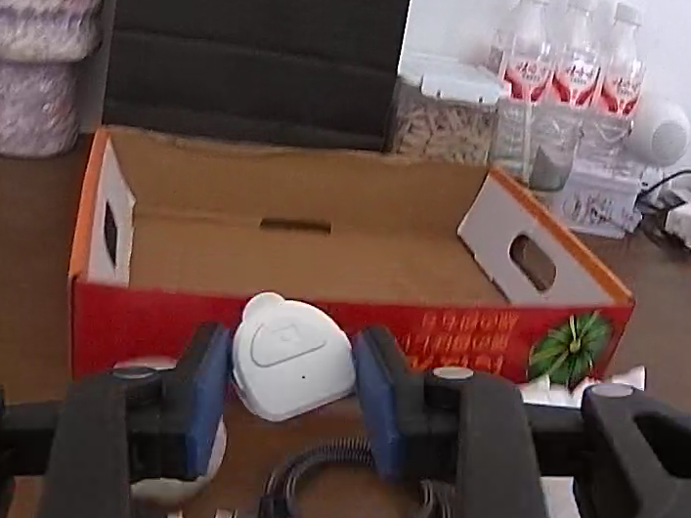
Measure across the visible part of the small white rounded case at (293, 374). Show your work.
Physical size ≈ 2.5 cm
Endpoints: (289, 300), (296, 417)
Apparent size = √((296 - 289)² + (417 - 300)²) = 117 px
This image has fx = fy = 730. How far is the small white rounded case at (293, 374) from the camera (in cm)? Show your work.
Distance from the camera = focal length × physical size / apparent size = 730 × 2.5 / 117 = 15.6 cm
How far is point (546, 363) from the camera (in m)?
0.412
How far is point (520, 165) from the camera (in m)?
0.674
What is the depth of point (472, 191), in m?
0.611
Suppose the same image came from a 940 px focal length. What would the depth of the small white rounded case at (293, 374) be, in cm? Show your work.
Distance from the camera = focal length × physical size / apparent size = 940 × 2.5 / 117 = 20.1 cm
